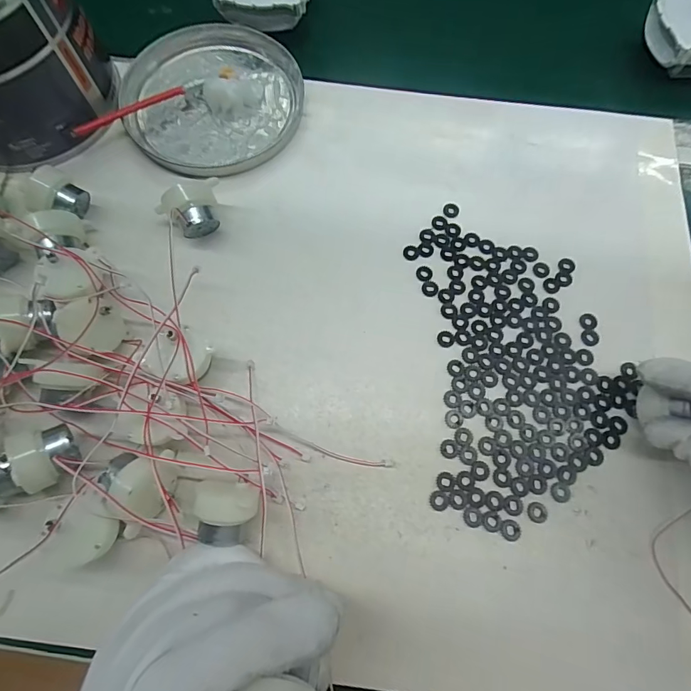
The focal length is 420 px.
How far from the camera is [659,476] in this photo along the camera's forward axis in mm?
235

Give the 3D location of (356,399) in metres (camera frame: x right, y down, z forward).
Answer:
(0.007, 0.032, 0.248)

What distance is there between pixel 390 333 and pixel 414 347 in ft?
0.056

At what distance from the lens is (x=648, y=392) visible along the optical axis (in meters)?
0.233

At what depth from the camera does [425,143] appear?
0.305 m

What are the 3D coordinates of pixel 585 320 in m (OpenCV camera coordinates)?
(0.152, -0.016, 0.264)

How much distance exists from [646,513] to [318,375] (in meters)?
0.197

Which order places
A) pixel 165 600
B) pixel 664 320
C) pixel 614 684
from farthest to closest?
pixel 664 320 > pixel 614 684 > pixel 165 600

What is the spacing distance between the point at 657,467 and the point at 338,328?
0.655ft

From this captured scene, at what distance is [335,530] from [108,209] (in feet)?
0.845

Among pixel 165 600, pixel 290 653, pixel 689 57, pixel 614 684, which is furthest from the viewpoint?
pixel 689 57

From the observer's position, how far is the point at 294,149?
0.988ft

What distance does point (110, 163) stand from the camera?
0.298 meters

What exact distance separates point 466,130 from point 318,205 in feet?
0.408

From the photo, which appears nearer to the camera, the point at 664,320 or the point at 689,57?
the point at 664,320

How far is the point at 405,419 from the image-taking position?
0.244 metres

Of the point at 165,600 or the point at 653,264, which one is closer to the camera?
the point at 165,600

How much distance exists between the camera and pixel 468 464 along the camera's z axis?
0.236m

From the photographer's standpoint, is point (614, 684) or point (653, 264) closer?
point (614, 684)

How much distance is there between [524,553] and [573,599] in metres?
0.031

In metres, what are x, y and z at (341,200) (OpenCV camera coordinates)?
(-0.003, -0.101, 0.291)

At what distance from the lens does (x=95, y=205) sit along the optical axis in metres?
0.286

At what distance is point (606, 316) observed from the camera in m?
0.264
